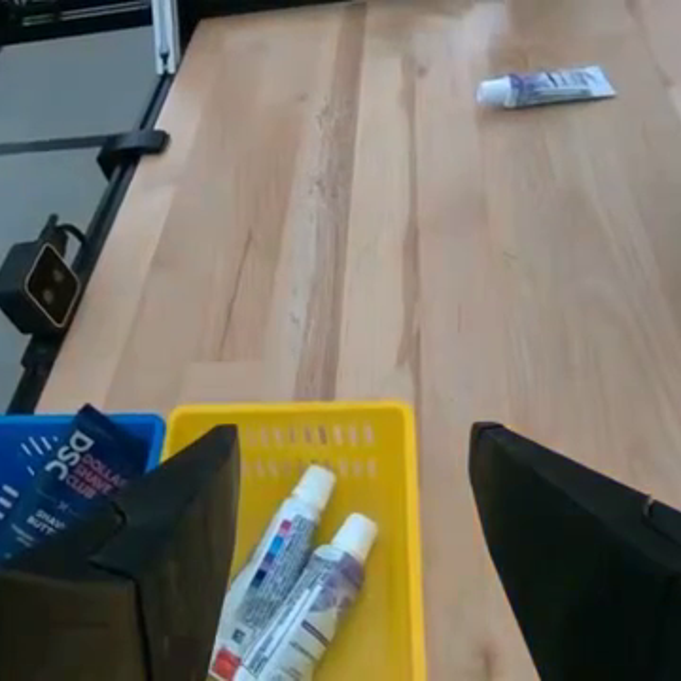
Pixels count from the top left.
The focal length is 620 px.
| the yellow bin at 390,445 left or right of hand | right |
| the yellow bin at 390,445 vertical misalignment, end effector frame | 3 inches down |
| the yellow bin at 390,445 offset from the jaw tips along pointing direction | 6 inches |
